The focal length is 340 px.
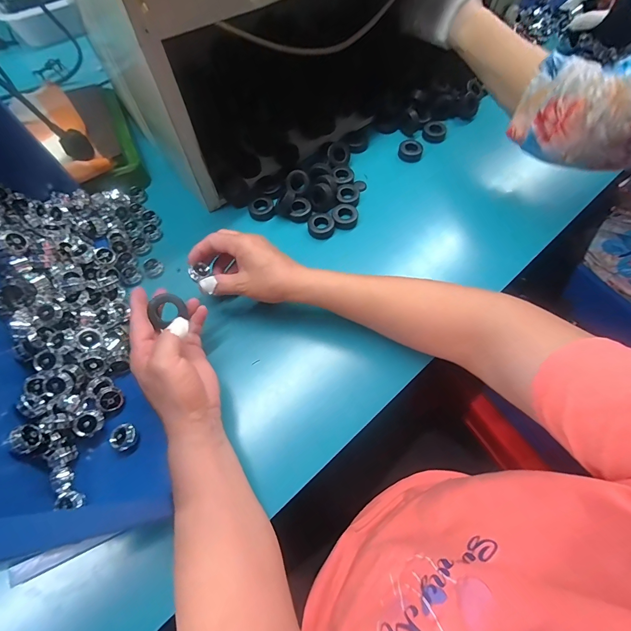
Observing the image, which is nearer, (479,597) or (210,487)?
(479,597)

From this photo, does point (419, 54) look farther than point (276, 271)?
Yes

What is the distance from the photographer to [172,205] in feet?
1.68

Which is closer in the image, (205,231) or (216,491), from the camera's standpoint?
(216,491)

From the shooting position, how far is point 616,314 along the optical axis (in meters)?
0.64

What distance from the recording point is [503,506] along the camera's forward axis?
0.26 meters

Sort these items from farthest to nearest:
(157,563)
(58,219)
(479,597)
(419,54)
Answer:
(419,54)
(58,219)
(157,563)
(479,597)

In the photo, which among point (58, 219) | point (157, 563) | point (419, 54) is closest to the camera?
point (157, 563)

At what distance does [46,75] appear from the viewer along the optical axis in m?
0.64

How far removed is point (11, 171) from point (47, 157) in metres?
0.04

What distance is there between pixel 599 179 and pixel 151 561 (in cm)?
73.7

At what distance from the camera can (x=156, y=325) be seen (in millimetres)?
347

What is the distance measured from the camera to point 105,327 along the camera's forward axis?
1.206ft

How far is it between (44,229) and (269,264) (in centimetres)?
29.7

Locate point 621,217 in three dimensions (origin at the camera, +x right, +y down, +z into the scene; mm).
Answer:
(541, -173, 595)

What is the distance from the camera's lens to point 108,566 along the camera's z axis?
313mm

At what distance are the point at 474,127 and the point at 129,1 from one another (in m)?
0.56

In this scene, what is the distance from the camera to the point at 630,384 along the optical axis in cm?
22.0

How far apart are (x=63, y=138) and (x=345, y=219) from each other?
0.39 m

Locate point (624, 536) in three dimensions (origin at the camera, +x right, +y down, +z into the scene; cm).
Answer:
(16.5, 11.8, 18.0)

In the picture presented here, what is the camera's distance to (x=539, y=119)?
42.3cm

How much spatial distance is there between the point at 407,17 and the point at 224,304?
21.67 inches

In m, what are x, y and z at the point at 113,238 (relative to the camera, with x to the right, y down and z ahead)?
(-0.276, -0.105, 0.458)
